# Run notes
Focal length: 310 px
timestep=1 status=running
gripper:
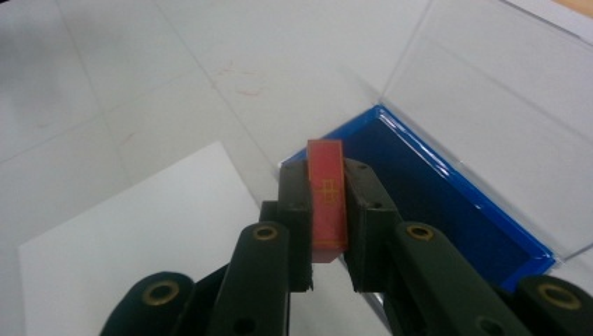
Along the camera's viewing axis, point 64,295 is 0.18m out.
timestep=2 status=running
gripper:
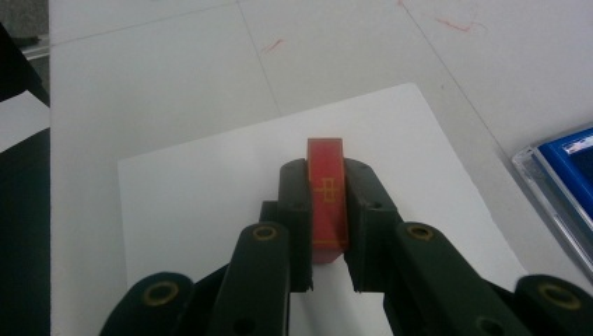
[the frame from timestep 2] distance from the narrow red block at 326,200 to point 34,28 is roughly 1.50m
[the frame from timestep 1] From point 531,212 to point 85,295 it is 0.27m.
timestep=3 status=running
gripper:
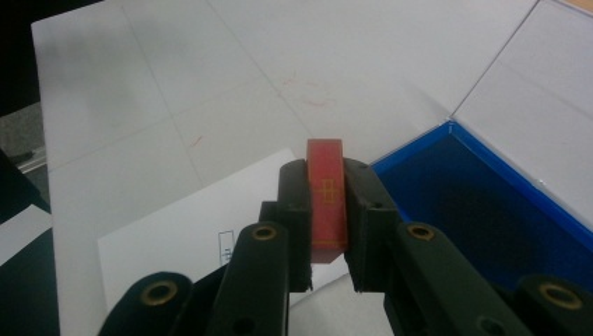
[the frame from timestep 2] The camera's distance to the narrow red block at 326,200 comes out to 0.09m.
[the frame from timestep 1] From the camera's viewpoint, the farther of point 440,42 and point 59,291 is point 440,42.
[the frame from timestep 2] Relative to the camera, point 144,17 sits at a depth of 0.17m.
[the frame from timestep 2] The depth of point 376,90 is 0.15m.
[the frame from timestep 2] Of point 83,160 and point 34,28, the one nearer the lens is point 83,160.
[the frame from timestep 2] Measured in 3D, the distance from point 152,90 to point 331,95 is 0.09m.
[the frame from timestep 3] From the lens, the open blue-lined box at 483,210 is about 0.18m away.
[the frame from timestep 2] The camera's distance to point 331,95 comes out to 0.15m.
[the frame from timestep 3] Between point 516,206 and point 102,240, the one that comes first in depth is point 516,206.
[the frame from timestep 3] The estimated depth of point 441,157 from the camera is 0.20m.
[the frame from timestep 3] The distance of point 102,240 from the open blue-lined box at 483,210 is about 0.25m.
